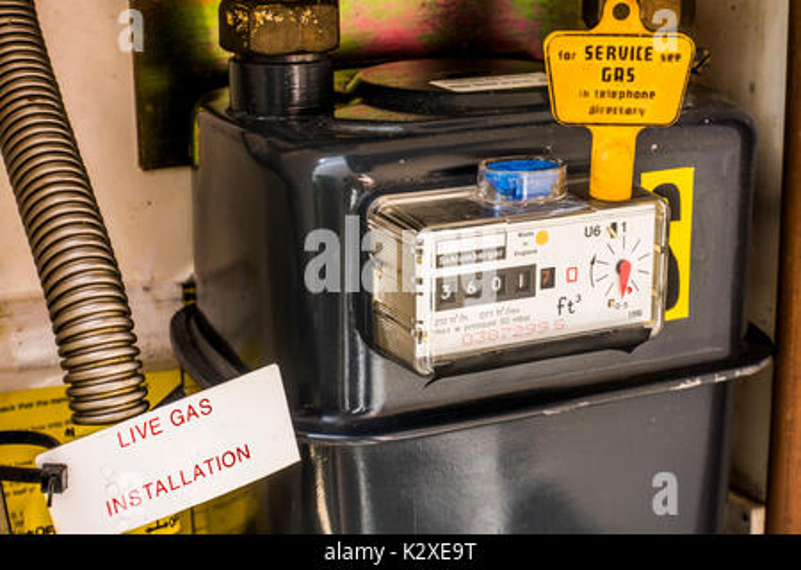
**Question:** For the log: distance between the blue plastic cap at (522, 179) and the black metal casing at (467, 414)?
**Answer:** 0.093 meters

**Question:** How far off is the surface at (319, 236) from whoever took this picture?
**Answer:** 0.608 meters

**Question:** How far is the white label card from me, looking through this camera?
**Answer:** 0.634 meters

**Question:** is the camera less than 0.8 meters away from the blue plastic cap
**Answer:** yes

**Question:** Distance of the black metal casing from the lens?
**Answer:** 0.629 meters

**Question:** Please tell me whether the surface at (175, 166) or the gas meter dial display is farther from the camera.
**Answer:** the surface at (175, 166)

**Question:** Check: the surface at (328, 120) nearer than 1 meter to camera?
**Answer:** yes

